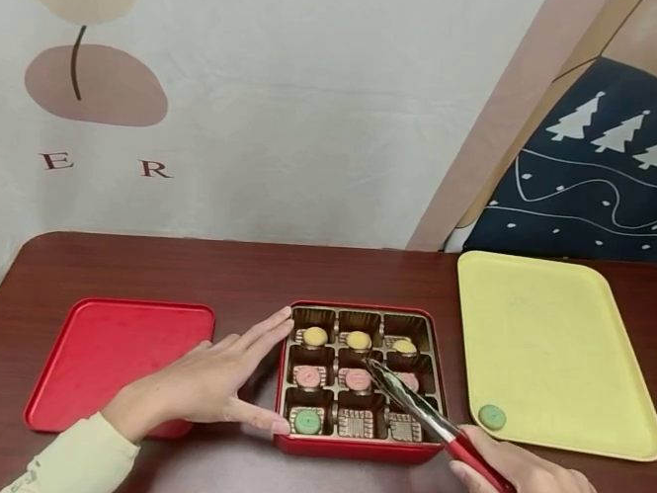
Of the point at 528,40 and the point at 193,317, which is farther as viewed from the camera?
the point at 193,317

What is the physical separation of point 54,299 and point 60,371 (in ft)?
0.382

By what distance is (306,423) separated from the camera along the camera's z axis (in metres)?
0.514

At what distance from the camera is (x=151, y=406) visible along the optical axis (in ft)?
1.324

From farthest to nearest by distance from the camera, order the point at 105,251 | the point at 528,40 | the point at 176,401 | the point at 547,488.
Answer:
the point at 105,251
the point at 528,40
the point at 176,401
the point at 547,488

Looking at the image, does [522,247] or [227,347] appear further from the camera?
[522,247]

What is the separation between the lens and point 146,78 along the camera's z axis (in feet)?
1.587

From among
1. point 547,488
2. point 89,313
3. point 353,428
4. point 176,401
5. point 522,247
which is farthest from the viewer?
point 522,247

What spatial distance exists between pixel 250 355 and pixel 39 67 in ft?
1.303

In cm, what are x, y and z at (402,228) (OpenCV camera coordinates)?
(10.8, -3.0, 69.2)

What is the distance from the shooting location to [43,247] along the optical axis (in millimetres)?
651

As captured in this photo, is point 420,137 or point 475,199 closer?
point 420,137

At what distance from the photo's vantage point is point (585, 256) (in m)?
0.776

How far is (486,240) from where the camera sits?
0.731 m

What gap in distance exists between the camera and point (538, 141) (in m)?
0.603

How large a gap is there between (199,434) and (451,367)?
31.7 centimetres

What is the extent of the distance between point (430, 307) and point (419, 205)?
0.156m

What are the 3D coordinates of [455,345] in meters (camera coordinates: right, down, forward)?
(0.165, 0.143, 0.615)

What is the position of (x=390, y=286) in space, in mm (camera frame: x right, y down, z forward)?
(88, 64, 675)

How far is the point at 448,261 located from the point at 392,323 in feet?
0.574

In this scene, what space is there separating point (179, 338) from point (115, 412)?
188 mm

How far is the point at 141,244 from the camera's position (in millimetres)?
685

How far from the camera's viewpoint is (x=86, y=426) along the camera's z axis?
15.01 inches
